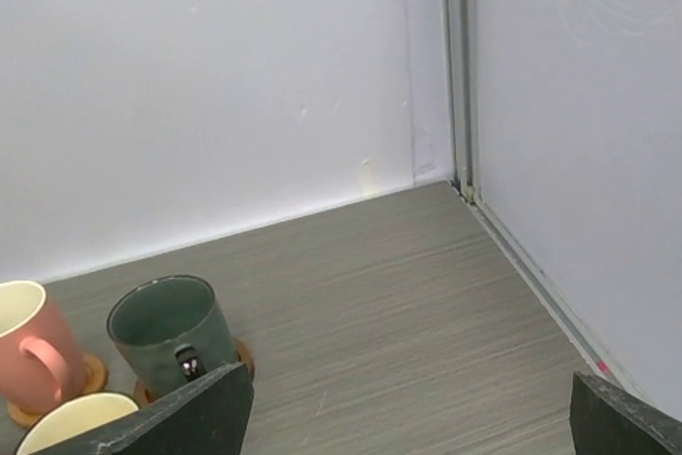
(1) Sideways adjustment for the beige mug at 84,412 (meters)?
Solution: left: 0.238 meters
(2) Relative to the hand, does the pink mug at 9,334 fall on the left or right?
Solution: left
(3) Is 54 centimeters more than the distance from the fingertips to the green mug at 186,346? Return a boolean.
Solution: true
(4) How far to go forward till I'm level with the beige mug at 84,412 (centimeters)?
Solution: 12.9 centimeters
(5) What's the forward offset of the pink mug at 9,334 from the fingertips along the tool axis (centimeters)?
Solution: 19.8 centimeters
